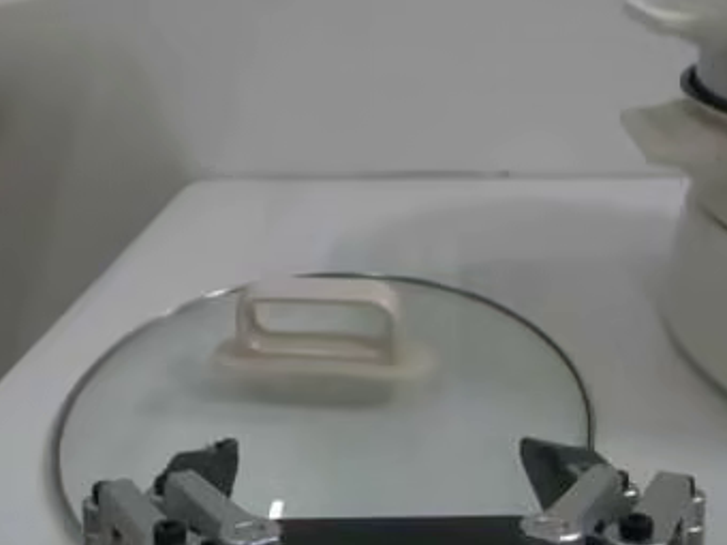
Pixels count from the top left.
Q: I need the depth offset of the surface at [208, 323] relative to the cover near [321, 400], please.
A) 15.2 centimetres
B) 7.8 centimetres
A: B
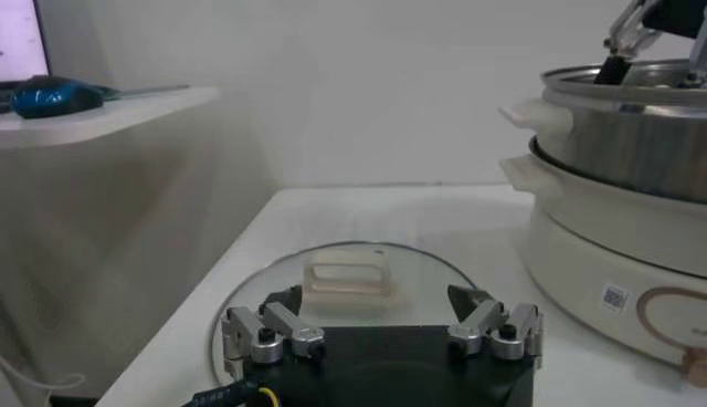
Q: I need the depth offset of the surface at [85, 54] relative to the cover near [430, 277], please.
A) 15.7 centimetres
B) 6.5 centimetres
C) 10.1 centimetres
D) 24.5 centimetres
A: D
